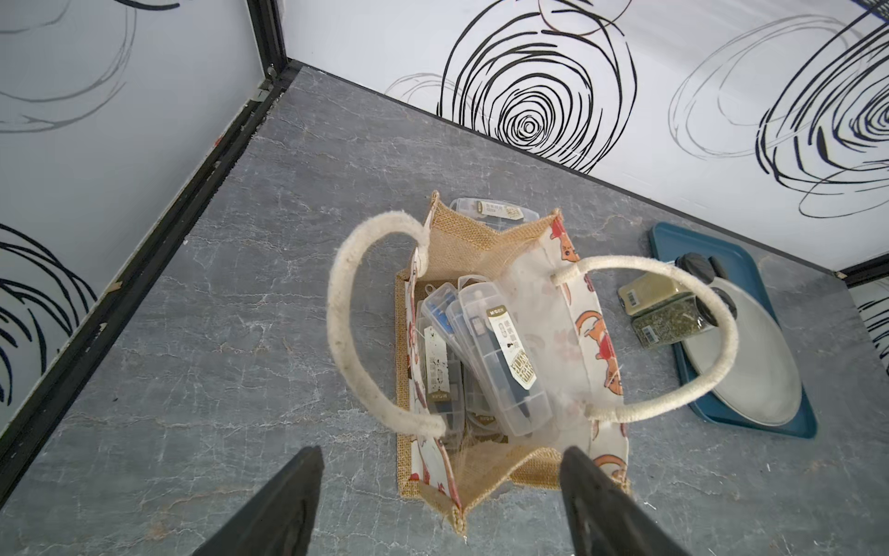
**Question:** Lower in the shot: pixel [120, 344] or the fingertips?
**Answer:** the fingertips

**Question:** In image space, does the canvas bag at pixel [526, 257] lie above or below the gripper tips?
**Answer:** above

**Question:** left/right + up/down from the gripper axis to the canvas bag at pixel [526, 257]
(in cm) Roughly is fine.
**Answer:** right: 8 cm, down: 3 cm

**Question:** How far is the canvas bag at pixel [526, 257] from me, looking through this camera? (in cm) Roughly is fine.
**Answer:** around 31 cm

